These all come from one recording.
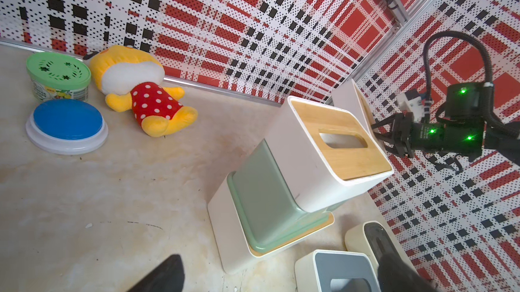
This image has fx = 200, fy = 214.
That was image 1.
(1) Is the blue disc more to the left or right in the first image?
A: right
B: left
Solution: B
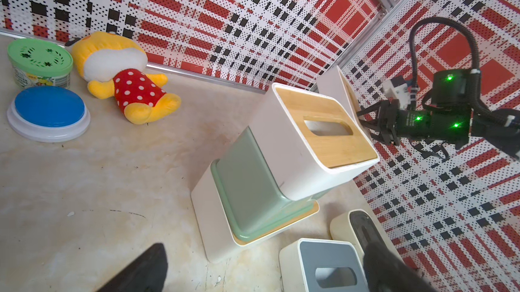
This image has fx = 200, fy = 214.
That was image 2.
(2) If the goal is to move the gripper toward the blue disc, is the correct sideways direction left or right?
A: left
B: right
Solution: A
